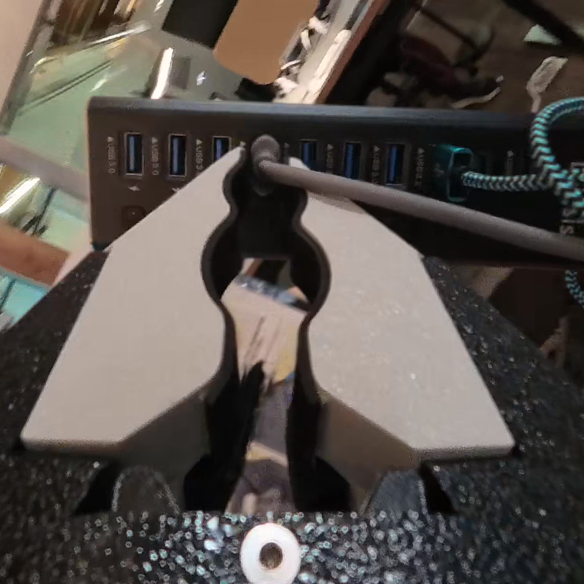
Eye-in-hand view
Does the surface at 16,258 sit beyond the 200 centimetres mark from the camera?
yes

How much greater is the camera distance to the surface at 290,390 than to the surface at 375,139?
39.5 centimetres

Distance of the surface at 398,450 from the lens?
6.9 centimetres

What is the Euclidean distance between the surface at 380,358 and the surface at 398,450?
1.4 centimetres

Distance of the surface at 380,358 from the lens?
7.9 centimetres

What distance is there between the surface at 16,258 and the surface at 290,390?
271.3 centimetres

